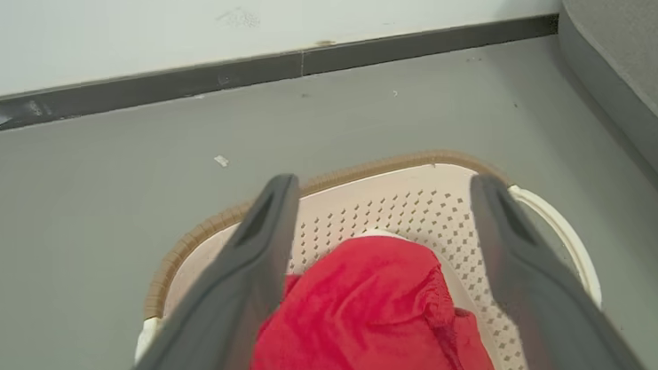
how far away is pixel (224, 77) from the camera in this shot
It's roughly 56.8 cm from the lens.

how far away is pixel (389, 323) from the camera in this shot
It's roughly 39.9 cm from the lens.

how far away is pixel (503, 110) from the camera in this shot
It's roughly 59.1 cm from the lens.

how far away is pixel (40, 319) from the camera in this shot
It's roughly 43.7 cm from the lens.

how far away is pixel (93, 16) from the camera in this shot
It's roughly 45.1 cm from the lens.

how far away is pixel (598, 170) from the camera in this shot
It's roughly 54.8 cm from the lens.

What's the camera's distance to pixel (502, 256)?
8.0 cm or so.

